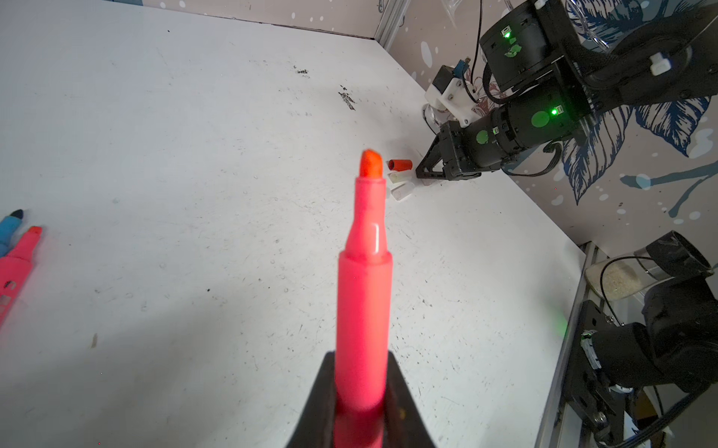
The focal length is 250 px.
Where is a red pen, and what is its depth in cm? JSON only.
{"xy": [365, 258], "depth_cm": 6.2}
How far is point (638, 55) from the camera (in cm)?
19.3
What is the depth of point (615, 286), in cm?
42.4
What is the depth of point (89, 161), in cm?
22.2
